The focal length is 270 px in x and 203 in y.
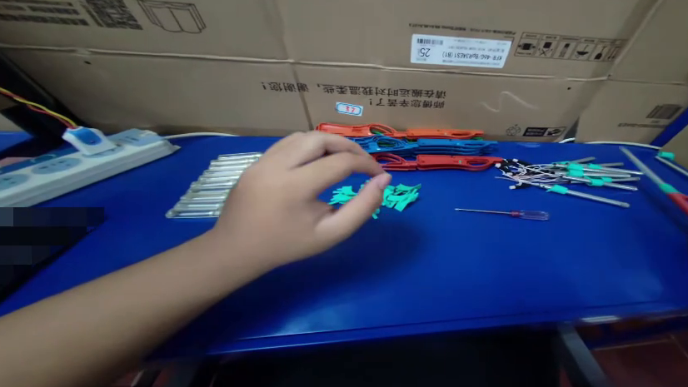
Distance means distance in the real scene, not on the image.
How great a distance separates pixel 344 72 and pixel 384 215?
0.286m

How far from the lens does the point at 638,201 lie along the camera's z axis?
303mm

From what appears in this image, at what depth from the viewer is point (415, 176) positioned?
1.326 ft

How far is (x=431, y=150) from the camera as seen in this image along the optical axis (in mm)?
432

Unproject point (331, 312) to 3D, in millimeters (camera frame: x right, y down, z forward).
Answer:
(-7, 144, 281)

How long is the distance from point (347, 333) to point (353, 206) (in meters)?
0.170

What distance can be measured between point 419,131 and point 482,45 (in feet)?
0.672

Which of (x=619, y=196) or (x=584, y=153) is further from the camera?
(x=584, y=153)

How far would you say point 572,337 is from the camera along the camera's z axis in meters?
0.330

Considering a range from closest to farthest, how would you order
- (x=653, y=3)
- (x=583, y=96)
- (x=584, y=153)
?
1. (x=653, y=3)
2. (x=583, y=96)
3. (x=584, y=153)

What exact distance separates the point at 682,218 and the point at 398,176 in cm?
43.6

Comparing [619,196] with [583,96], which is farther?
[583,96]

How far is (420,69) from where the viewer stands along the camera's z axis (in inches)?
14.39

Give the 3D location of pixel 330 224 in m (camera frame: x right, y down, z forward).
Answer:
(-0.007, 0.027, 0.190)

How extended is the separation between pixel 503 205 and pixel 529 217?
0.040 meters

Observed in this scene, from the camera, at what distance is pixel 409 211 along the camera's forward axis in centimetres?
35.5

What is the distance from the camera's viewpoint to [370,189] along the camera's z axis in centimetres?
19.9

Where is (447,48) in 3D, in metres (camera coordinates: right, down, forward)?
(0.139, -0.270, 0.325)

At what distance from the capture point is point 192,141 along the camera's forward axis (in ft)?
1.769

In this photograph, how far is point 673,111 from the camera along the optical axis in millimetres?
351

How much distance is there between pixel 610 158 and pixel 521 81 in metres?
0.339

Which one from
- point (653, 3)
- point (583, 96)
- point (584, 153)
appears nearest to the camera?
point (653, 3)
